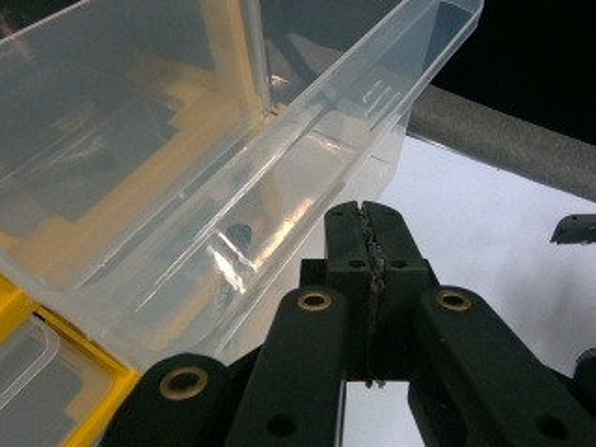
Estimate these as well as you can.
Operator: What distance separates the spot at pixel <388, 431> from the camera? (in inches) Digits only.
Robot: 11.8
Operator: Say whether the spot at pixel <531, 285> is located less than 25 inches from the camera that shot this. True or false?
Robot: True.
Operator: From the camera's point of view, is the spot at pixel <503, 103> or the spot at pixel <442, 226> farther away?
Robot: spot at pixel <503, 103>
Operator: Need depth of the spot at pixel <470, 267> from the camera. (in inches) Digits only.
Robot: 14.8
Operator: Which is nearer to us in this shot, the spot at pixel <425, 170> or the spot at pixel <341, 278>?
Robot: spot at pixel <341, 278>
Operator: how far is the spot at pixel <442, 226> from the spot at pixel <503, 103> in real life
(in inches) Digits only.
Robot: 39.8
